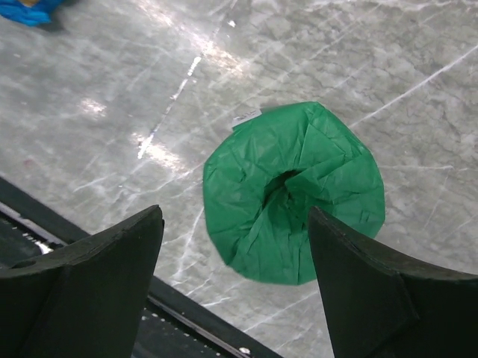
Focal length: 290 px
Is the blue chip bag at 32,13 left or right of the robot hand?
Left
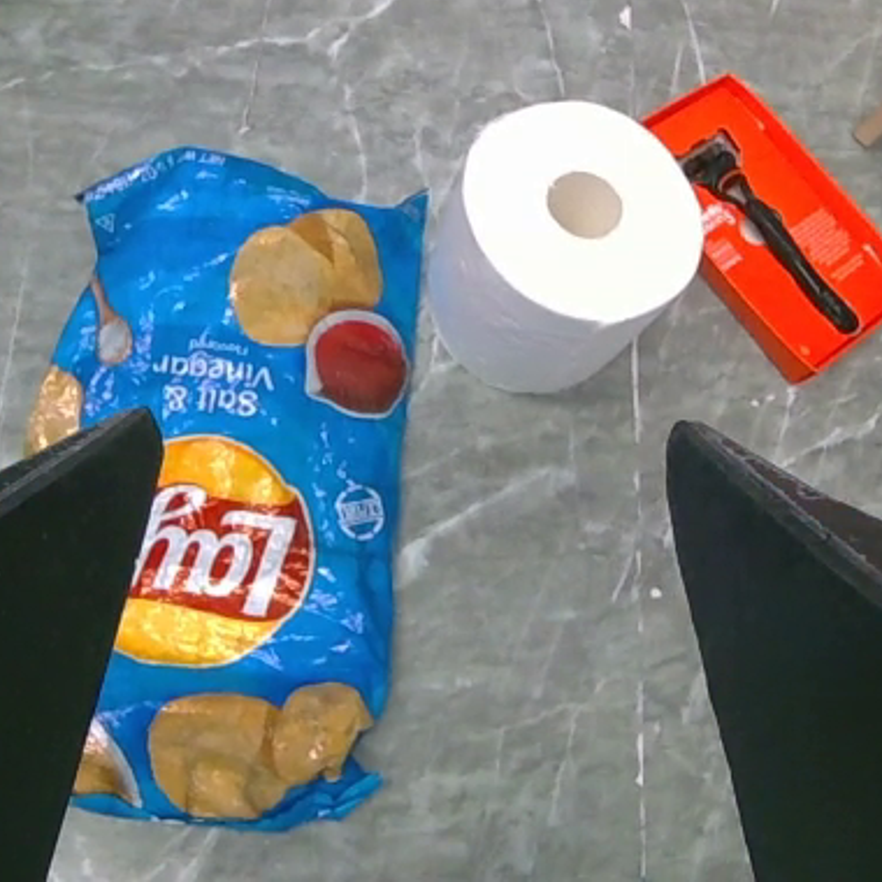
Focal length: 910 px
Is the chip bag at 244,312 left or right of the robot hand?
Left
